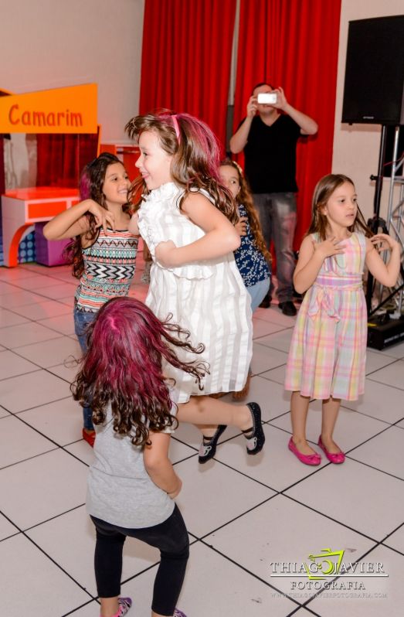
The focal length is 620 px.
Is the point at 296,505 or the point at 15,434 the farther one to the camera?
the point at 15,434

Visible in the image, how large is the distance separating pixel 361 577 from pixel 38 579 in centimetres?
88

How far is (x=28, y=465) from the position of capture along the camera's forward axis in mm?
2270

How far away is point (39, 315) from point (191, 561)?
2666 millimetres

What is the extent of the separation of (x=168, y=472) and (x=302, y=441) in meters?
1.14

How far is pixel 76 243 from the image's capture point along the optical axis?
7.80 ft

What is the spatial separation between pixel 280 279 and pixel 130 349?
331 centimetres

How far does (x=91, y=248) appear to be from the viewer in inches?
89.7

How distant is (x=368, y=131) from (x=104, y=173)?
2.73 meters

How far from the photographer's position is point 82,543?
1.84 metres

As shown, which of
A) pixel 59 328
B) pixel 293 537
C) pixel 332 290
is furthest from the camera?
pixel 59 328

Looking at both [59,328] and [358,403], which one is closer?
[358,403]

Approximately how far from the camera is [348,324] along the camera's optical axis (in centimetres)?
221

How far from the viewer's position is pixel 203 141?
5.67 feet

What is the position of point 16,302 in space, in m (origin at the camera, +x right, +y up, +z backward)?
(-1.31, 0.04, -4.41)

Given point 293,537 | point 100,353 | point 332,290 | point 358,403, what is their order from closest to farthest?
point 100,353 → point 293,537 → point 332,290 → point 358,403

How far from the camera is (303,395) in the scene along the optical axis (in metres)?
2.26

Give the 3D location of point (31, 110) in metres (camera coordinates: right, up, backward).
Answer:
(-1.36, 1.58, -4.99)

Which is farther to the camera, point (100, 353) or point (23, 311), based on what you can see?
point (23, 311)

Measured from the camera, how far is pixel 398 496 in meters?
2.12

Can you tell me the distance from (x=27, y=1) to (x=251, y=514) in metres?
5.11

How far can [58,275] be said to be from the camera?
17.2 feet

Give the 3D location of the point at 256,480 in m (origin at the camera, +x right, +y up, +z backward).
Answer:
(0.19, -0.61, -2.20)
